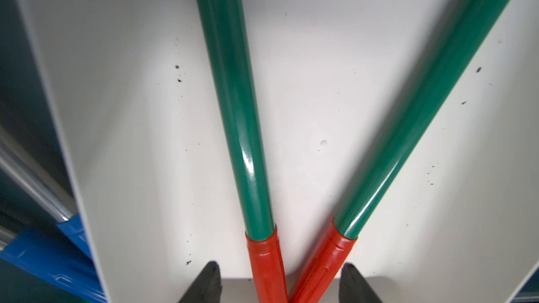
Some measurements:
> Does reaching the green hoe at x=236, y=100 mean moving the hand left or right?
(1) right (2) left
2
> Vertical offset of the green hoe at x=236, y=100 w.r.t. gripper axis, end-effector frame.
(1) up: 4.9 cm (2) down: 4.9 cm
1
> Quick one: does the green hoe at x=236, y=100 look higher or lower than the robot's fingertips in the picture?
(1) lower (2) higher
2
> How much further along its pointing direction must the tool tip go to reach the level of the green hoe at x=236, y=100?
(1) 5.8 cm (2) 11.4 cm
1
